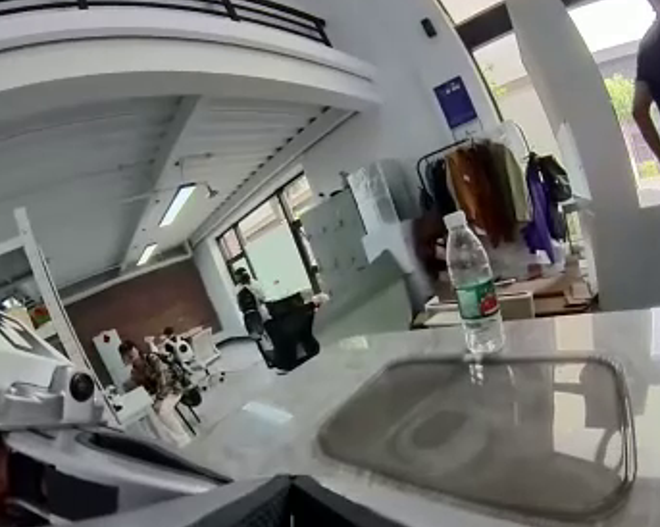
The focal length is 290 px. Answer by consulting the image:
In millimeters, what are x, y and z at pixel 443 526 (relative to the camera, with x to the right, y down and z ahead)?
(105, 214, 178)

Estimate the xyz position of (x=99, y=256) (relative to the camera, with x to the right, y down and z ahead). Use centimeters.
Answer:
(-374.5, -28.1, 396.8)

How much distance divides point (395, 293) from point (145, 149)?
116.06 inches

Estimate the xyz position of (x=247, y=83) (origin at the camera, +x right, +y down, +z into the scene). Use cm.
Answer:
(-60.1, -143.4, 213.6)

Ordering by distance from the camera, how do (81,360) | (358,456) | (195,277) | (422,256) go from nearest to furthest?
(358,456)
(81,360)
(422,256)
(195,277)

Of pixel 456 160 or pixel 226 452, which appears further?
pixel 456 160

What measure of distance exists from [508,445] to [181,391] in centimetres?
321.3

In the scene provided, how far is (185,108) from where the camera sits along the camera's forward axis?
2227mm

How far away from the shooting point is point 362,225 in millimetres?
3407

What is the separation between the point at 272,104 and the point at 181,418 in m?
3.613

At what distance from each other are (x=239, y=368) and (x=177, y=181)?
117.87 inches

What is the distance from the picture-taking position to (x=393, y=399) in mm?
407

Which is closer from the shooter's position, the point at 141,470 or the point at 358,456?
the point at 141,470

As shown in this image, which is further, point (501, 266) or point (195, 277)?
point (195, 277)

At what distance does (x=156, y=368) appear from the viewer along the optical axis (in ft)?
7.993

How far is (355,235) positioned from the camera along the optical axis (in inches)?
138.00

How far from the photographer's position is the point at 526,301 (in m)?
1.634

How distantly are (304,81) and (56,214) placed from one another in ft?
9.945

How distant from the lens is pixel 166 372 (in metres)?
2.539

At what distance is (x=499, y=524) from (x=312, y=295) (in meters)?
4.609

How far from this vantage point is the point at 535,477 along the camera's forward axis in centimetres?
19.0

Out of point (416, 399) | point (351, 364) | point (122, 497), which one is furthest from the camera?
point (351, 364)

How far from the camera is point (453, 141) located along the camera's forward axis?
289.9cm
